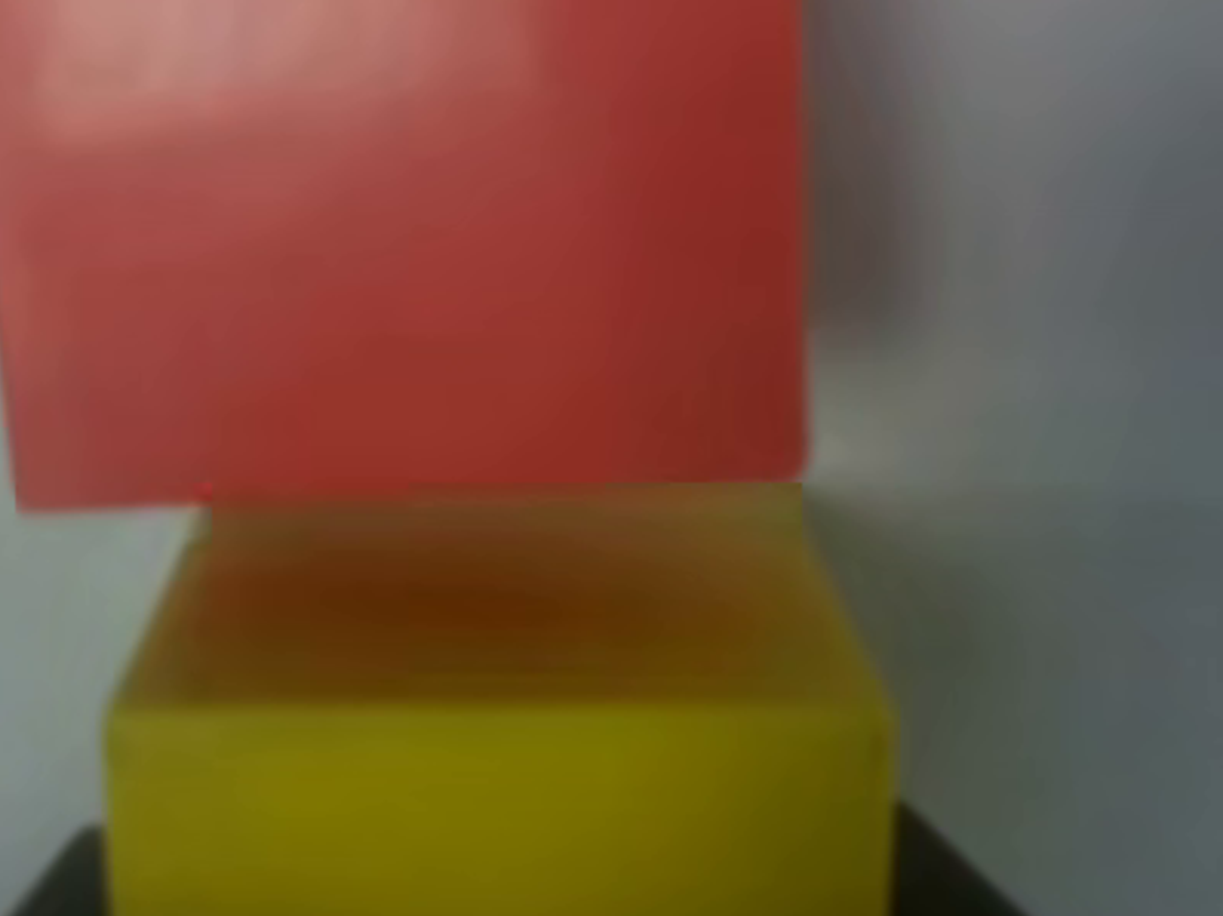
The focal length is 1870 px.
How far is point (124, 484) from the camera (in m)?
0.09
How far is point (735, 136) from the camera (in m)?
0.09
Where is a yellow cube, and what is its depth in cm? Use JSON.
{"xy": [502, 800], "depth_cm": 9.5}
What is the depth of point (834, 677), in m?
0.10
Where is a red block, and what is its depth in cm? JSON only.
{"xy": [379, 10], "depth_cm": 8.5}
